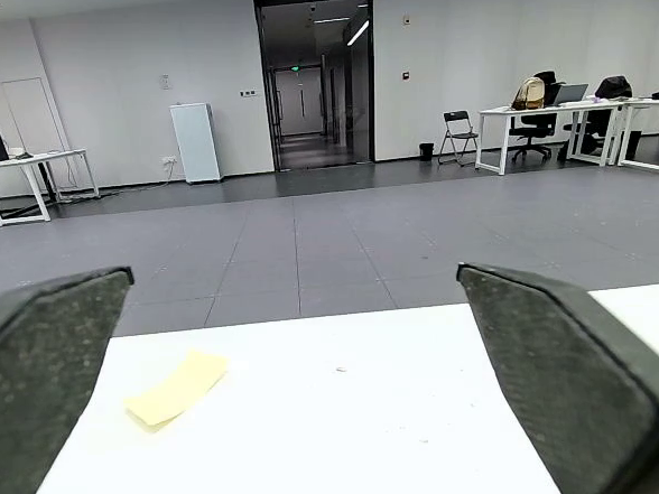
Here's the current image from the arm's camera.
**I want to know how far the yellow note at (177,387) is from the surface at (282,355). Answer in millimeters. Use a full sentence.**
The estimated distance from the surface at (282,355) to the yellow note at (177,387) is 107 mm.

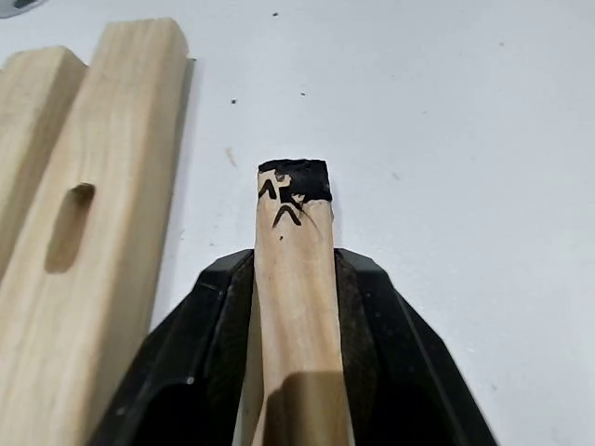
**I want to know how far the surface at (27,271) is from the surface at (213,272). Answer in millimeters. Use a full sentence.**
The estimated distance from the surface at (213,272) to the surface at (27,271) is 69 mm.

